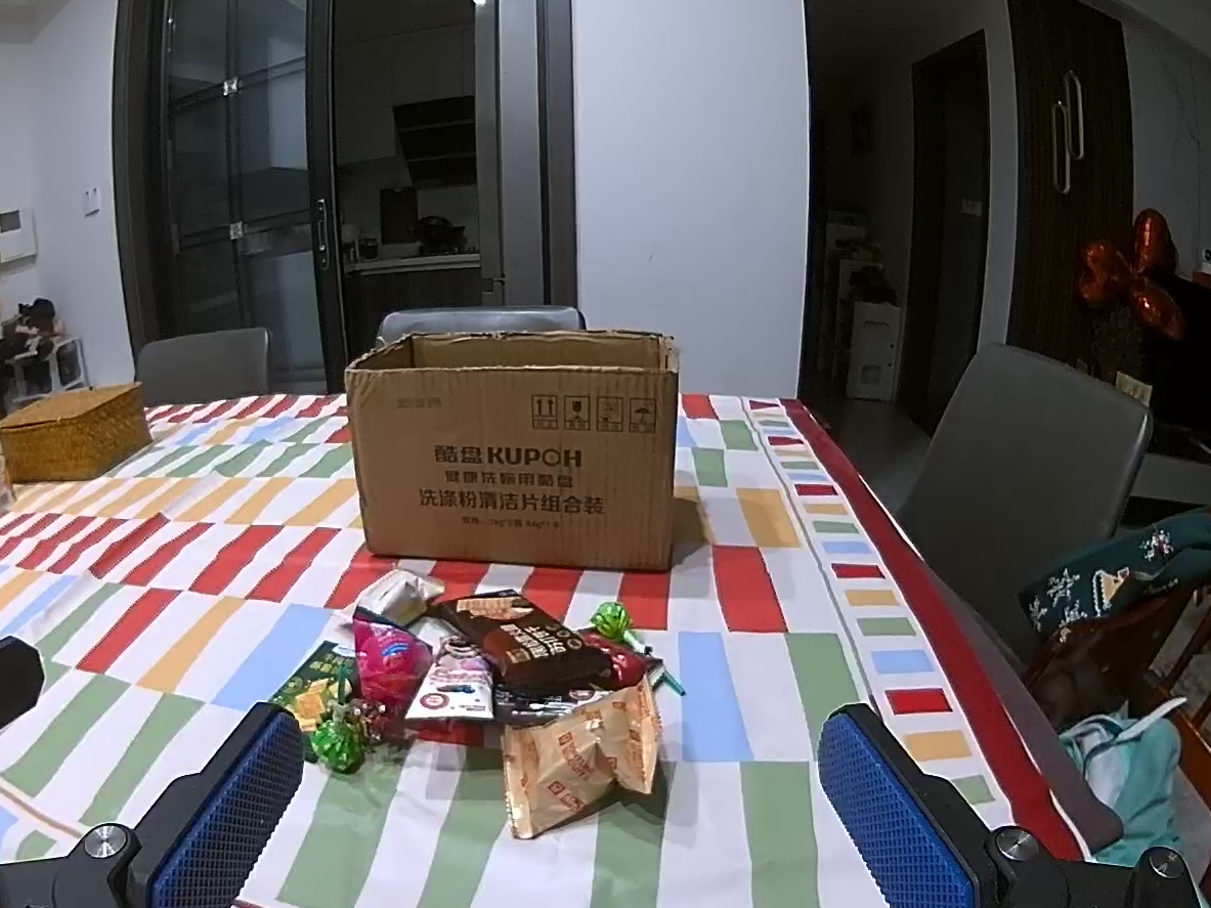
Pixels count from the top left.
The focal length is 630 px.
Input: Give the depth of the green-wrapped lollipop relative to the camera.
Output: 0.291 metres
Input: How wide is the open brown cardboard box from the gripper's point of view?
Output: 0.234 metres
Input: What's the distance to the tan crinkled pouch from the camera position?
Output: 0.266 metres
Input: Depth of the open brown cardboard box from the viewer?
Output: 0.433 metres
